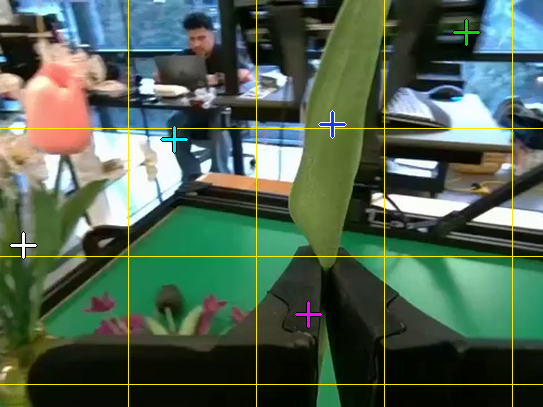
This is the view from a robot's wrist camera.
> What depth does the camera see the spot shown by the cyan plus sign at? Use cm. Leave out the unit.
270
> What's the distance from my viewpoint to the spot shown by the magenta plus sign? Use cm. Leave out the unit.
7
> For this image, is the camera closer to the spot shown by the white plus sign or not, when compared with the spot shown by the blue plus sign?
No.
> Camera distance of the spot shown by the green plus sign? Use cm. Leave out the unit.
23
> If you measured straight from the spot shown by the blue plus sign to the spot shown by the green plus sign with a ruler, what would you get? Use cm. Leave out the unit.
20
